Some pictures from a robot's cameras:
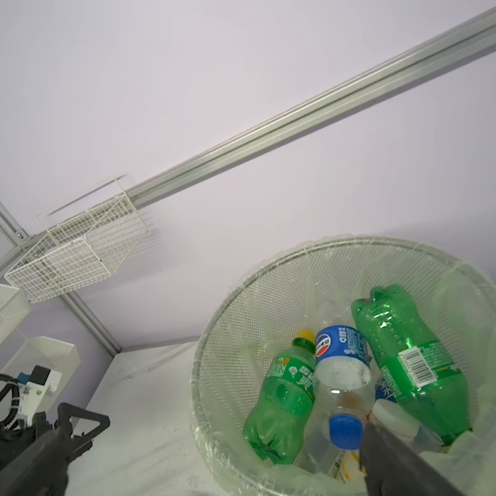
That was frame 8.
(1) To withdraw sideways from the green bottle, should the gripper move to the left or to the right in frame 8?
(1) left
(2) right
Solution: (1)
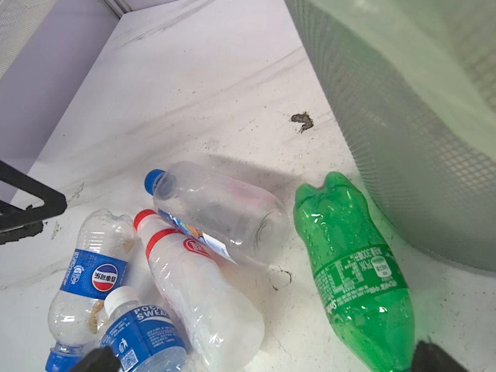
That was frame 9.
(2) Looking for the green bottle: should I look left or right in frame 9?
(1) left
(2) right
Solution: (2)
